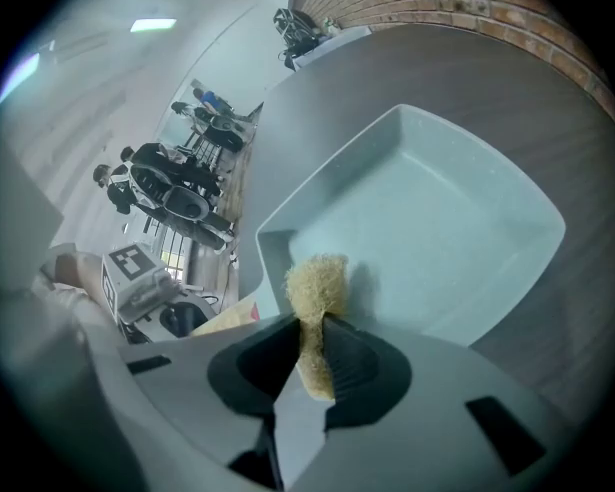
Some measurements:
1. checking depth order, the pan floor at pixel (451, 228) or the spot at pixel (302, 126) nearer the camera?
The pan floor at pixel (451, 228).
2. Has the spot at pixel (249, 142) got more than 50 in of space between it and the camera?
Yes.
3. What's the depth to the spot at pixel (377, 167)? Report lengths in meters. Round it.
0.14 m.
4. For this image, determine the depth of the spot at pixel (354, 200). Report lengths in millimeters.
144 mm.
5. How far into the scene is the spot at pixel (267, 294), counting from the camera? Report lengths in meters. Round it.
0.13 m.
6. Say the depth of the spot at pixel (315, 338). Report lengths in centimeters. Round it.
10 cm.
